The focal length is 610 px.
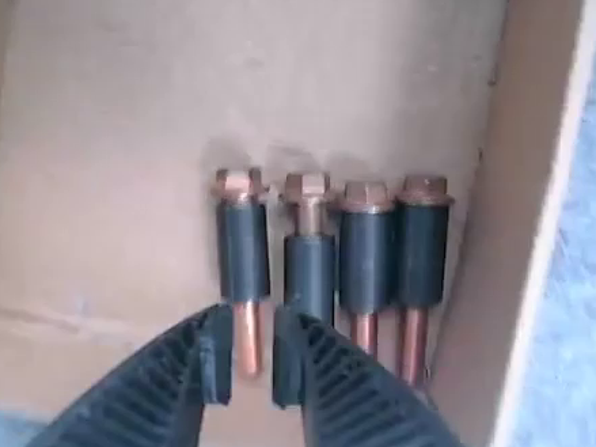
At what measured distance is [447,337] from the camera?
20.5 centimetres

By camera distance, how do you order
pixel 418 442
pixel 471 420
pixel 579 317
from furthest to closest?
1. pixel 579 317
2. pixel 471 420
3. pixel 418 442

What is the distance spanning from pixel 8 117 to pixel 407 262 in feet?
0.523

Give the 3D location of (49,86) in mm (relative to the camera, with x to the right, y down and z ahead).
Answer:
(-94, -52, 235)

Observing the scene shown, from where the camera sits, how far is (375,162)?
22.6 centimetres

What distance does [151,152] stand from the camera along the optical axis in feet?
0.766

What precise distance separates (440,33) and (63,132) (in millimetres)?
146

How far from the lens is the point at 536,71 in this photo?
167 millimetres

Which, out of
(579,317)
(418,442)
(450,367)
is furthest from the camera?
(579,317)

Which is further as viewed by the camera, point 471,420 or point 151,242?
point 151,242

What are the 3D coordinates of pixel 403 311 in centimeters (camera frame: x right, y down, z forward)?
(3.7, 3.1, 21.3)

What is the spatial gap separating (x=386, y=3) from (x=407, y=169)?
0.199 ft

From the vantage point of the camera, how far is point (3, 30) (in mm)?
225

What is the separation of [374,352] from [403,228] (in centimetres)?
4.6

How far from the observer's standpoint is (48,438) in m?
0.090

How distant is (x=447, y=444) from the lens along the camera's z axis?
0.293 ft

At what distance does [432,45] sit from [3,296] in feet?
0.621

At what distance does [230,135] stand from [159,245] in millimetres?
50

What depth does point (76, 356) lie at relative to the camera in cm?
22.6

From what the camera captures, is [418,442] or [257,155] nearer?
[418,442]

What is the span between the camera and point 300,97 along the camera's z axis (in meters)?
0.227

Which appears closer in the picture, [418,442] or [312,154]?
[418,442]

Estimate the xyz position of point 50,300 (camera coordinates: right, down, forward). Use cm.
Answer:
(-9.6, 3.0, 24.2)
